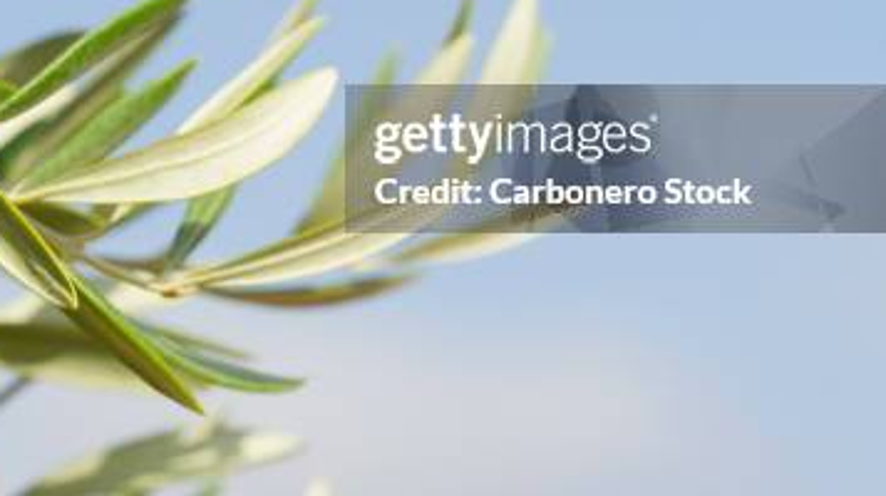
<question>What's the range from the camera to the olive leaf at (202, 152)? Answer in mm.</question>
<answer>The depth is 536 millimetres.</answer>
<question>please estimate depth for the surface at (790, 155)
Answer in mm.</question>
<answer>I'd say 709 millimetres.</answer>
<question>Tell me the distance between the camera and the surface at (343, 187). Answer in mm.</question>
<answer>Close to 619 millimetres.</answer>
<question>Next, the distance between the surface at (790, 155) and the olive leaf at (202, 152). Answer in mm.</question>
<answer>~218 millimetres</answer>
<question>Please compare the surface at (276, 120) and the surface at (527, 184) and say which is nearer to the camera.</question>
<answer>The surface at (276, 120) is nearer the lens.</answer>
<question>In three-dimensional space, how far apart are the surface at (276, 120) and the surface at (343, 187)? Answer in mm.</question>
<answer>It's about 81 millimetres.</answer>
